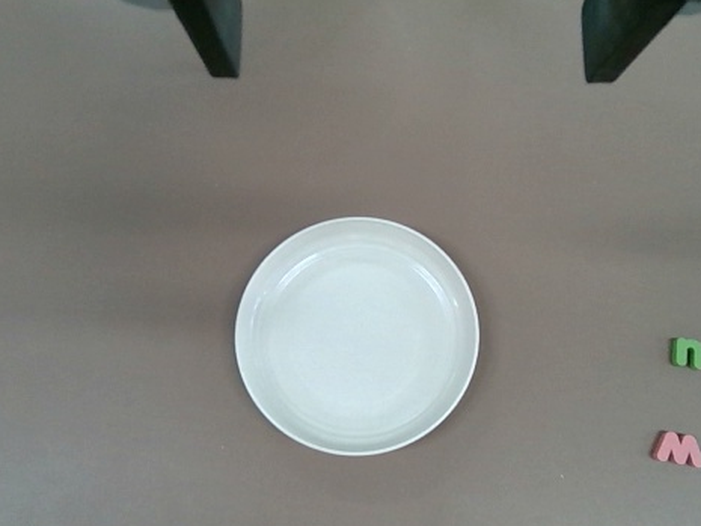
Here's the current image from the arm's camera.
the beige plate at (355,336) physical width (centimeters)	19.9
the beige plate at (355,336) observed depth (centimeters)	49.5
